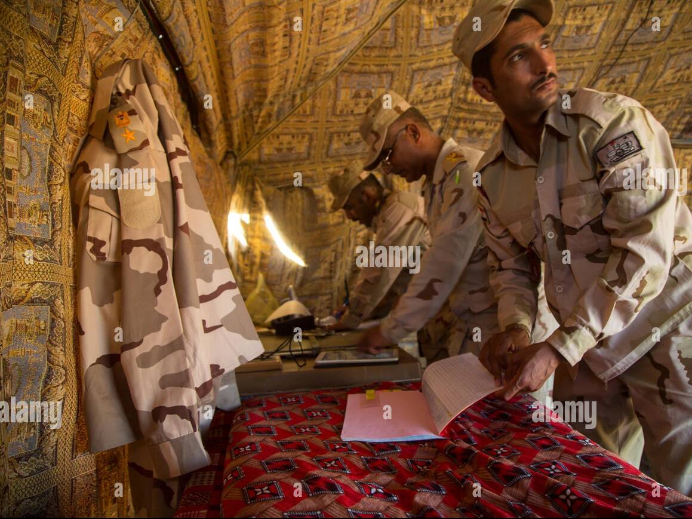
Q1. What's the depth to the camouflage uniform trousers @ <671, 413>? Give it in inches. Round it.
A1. 49 in

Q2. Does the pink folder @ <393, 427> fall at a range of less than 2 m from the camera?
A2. yes

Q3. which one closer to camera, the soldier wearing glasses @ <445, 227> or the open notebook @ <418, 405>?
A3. the open notebook

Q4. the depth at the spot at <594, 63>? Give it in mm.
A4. 2777 mm

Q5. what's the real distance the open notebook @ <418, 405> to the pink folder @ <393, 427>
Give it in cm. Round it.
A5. 14 cm

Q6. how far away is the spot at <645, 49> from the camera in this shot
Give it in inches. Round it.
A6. 104 in

